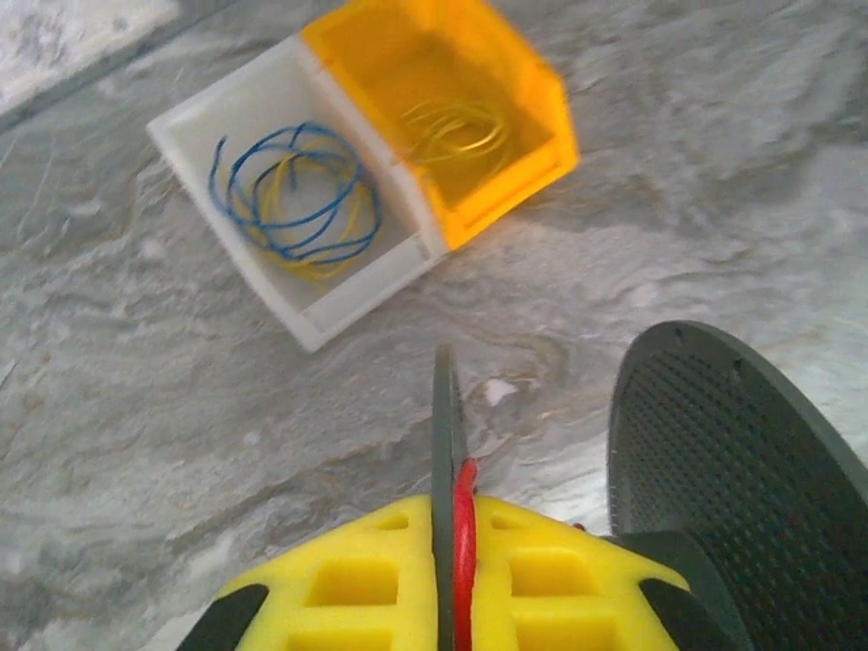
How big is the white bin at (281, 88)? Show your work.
Real size ~ 18.7 cm
Opposite edges: (222, 79), (381, 302)
Apparent size = sqrt((381 - 222)**2 + (302 - 79)**2) = 274 px
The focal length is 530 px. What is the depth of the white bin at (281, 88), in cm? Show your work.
Distance = focal length * real size / apparent size = 530 * 18.7 / 274 = 36.2 cm
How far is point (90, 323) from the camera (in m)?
0.402
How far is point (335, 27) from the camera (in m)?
0.371
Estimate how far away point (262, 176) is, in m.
0.412
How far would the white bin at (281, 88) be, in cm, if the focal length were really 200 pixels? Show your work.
Distance = focal length * real size / apparent size = 200 * 18.7 / 274 = 13.6 cm
